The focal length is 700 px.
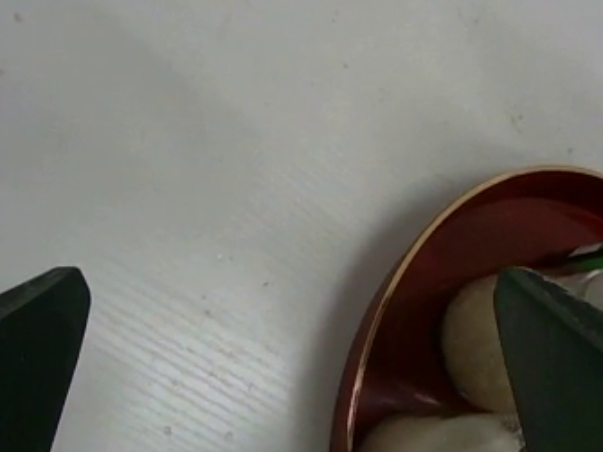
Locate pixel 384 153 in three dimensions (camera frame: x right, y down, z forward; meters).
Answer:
(0.040, -0.034, 0.335)

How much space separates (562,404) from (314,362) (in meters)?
0.188

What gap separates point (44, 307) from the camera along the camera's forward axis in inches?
5.14

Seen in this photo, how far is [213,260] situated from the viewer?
282 millimetres

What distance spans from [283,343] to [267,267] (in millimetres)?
32

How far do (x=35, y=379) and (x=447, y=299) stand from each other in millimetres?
237

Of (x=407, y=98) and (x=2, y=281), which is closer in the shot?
(x=2, y=281)

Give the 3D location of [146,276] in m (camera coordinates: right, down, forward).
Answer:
(-0.059, 0.019, 0.267)

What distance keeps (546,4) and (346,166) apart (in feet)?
0.638

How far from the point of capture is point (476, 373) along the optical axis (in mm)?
301

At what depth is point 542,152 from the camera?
1.279 feet

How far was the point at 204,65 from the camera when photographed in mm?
298

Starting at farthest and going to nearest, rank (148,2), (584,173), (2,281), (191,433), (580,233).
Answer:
(580,233) → (584,173) → (148,2) → (191,433) → (2,281)

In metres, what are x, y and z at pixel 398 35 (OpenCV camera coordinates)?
(0.050, -0.098, 0.356)

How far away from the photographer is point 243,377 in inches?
10.93

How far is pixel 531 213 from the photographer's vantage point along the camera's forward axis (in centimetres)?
37.1

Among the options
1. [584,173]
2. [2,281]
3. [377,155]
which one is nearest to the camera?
[2,281]

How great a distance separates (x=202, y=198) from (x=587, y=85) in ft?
0.873

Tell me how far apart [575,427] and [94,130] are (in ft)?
0.703

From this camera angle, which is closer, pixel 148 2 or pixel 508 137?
pixel 148 2

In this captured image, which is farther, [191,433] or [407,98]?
[407,98]

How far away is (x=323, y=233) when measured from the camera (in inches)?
12.16

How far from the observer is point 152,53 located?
0.944 feet
